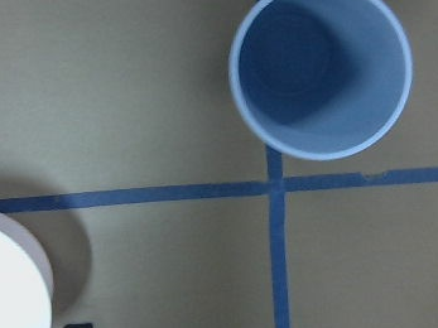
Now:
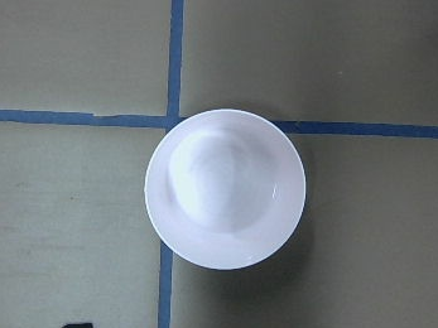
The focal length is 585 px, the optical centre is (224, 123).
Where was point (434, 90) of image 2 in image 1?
[229, 136]
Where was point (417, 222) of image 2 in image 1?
[228, 299]
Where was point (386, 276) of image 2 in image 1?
out of view
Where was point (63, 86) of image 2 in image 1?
out of view
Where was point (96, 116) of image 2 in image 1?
out of view
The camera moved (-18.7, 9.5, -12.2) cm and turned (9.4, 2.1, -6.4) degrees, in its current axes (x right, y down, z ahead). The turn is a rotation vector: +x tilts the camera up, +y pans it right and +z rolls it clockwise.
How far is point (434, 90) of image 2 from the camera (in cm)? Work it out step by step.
Same point in image 1: (229, 136)
Lens distortion: small
Corrected for the turn = (229, 136) rotated by (-9.4, -2.1, 6.4) degrees = (201, 232)
Parallax in x = 201 − 434 = -233 px
Pixels from centre = 201 − 224 = -23 px
Depth = (focal length × move right − pixels from centre × move ahead) ÷ parallax = (585 × (-18.7) − (-23) × (-12.2)) ÷ (-233) = (-10939.5 − 280.6) ÷ (-233) = -11220.1 ÷ (-233) = 48.2 cm
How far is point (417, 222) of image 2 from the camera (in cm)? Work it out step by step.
Same point in image 1: (228, 299)
Lens distortion: small
Corrected for the turn = (228, 299) rotated by (-9.4, -2.1, 6.4) degrees = (180, 408)
Parallax in x = 180 − 417 = -237 px
Pixels from centre = 180 − 224 = -44 px
Depth = (focal length × move right − pixels from centre × move ahead) ÷ parallax = (585 × (-18.7) − (-44) × (-12.2)) ÷ (-237) = (-10939.5 − 536.8) ÷ (-237) = -11476.3 ÷ (-237) = 48.4 cm
